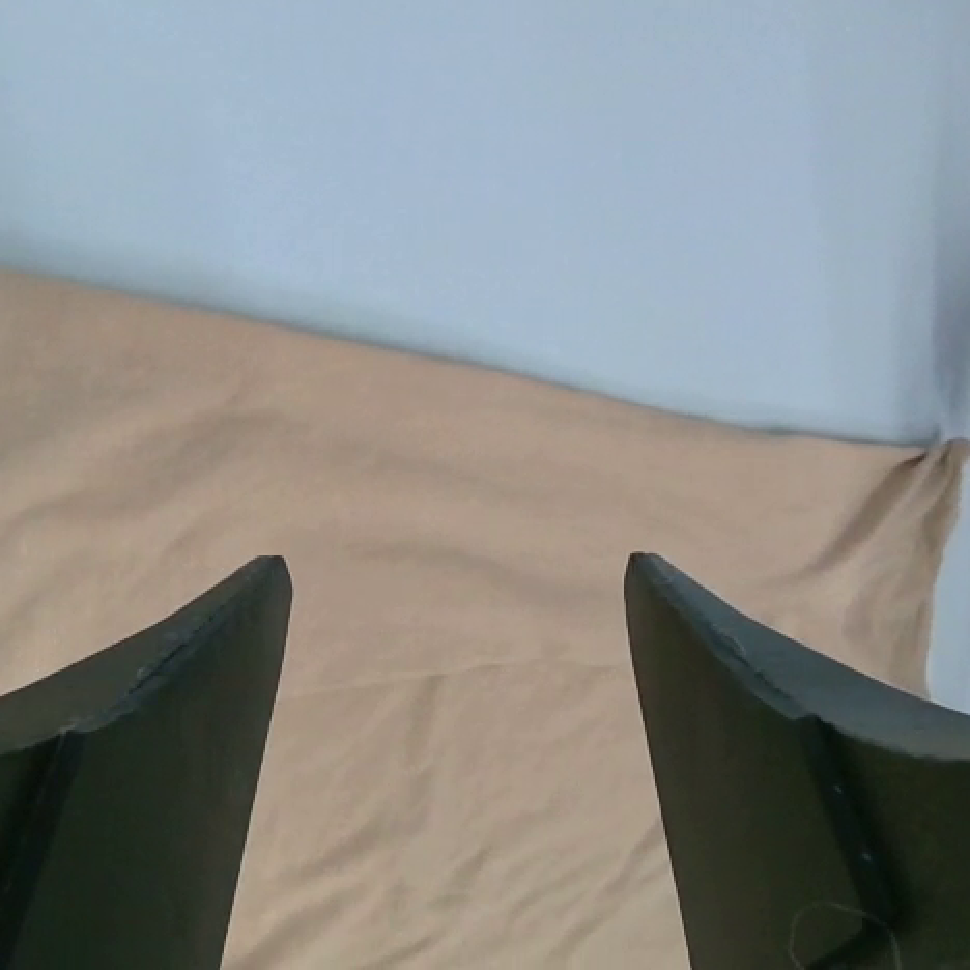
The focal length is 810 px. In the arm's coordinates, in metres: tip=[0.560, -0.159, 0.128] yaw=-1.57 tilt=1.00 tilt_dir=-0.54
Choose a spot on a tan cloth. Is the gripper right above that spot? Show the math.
Tan cloth: at (34, 461)
Going straight down, the gripper lands at: (212, 519)
Offset right in the image ≈ -0.048 m
Offset up in the image ≈ 0.019 m
Image right, in the arm's axes = (cos(yaw), sin(yaw)) = (cos(-1.57), sin(-1.57)) = (0.001, -1.000)
Image up, in the arm's axes = (-sin(yaw), cos(yaw)) = (1.000, 0.001)
Move = offset right × image right + offset up × image up = -0.048 × (0.001, -1.000) + 0.019 × (1.000, 0.001) = (0.019, 0.048) m
New position = tip + move = (0.560, -0.159) + (0.019, 0.048) = (0.579, -0.111) m
Length of the move = √(0.019² + 0.048²) = 0.052 m
Lined up (within 0.02 m)? 0.052 ≥ 0.02, so no
